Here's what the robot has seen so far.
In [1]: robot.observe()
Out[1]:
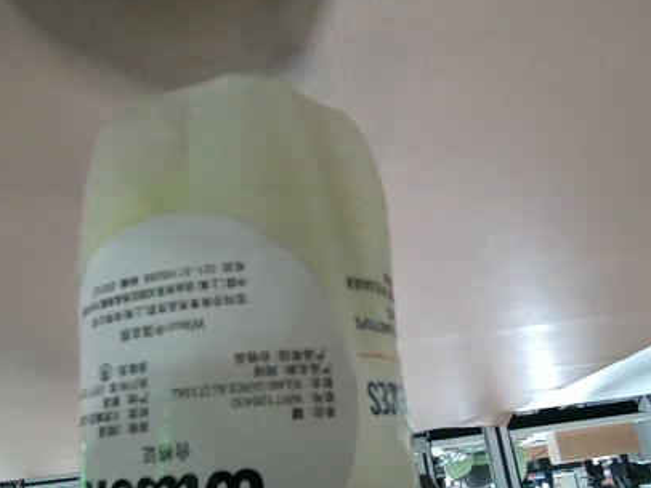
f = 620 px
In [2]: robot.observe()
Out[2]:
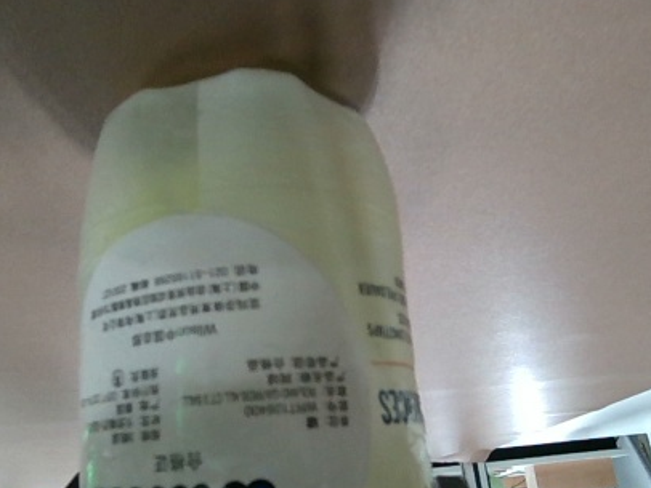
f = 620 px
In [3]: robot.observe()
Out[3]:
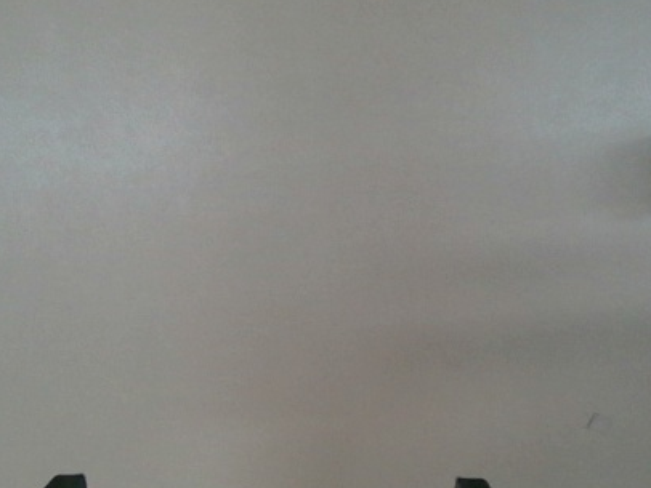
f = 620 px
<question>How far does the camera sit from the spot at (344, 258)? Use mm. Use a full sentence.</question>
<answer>In this image, the depth of the spot at (344, 258) is roughly 645 mm.</answer>
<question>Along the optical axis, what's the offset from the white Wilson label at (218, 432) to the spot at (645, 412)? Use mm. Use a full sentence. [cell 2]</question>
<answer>Seen from the camera, the spot at (645, 412) lies further off than the white Wilson label at (218, 432) by about 814 mm.</answer>
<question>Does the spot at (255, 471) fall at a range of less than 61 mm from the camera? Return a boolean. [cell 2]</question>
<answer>false</answer>
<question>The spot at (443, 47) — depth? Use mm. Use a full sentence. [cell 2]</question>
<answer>Relative to the camera, the spot at (443, 47) sits at a depth of 141 mm.</answer>
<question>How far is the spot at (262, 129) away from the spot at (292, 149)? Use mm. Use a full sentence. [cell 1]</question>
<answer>The real-world distance between the spot at (262, 129) and the spot at (292, 149) is approximately 7 mm.</answer>
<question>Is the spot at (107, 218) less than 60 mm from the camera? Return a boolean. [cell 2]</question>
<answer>false</answer>
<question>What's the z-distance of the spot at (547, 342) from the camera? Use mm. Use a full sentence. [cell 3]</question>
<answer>The camera sees the spot at (547, 342) at a depth of 664 mm.</answer>
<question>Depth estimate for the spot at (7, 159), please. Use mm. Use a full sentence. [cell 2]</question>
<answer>The distance between the lens and the spot at (7, 159) is 161 mm.</answer>
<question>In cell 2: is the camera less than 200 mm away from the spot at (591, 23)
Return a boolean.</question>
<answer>true</answer>
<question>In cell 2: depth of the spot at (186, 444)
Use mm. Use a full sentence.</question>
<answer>The camera sees the spot at (186, 444) at a depth of 110 mm.</answer>
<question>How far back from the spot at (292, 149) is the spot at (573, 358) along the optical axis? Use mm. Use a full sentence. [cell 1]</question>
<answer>From the viewpoint, the spot at (573, 358) is farther than the spot at (292, 149) by approximately 571 mm.</answer>
